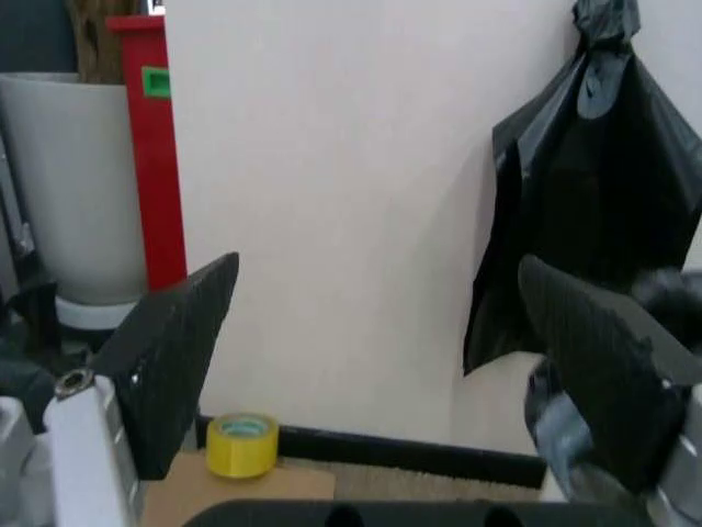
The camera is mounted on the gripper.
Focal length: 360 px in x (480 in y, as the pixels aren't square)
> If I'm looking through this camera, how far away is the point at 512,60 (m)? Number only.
0.496
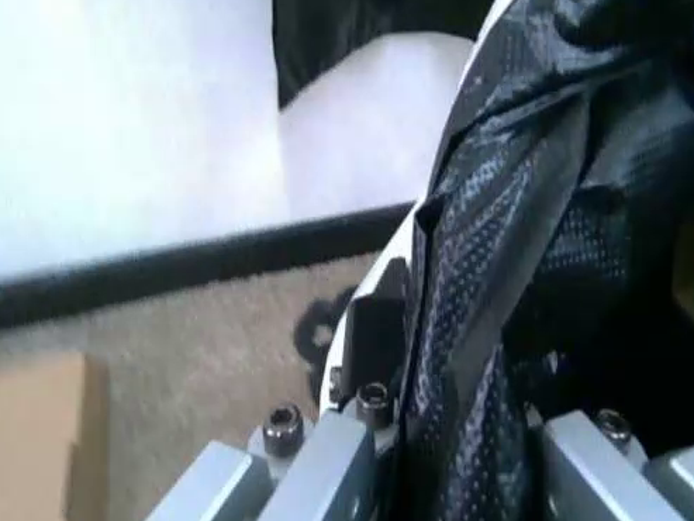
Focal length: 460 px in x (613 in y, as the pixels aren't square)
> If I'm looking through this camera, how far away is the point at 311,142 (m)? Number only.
0.476
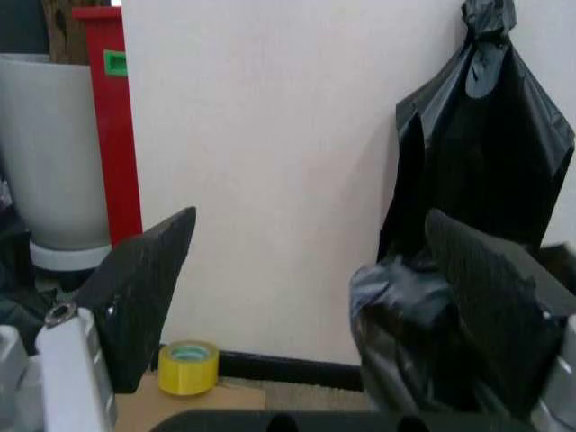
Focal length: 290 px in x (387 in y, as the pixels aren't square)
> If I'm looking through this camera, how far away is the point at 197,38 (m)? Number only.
0.523
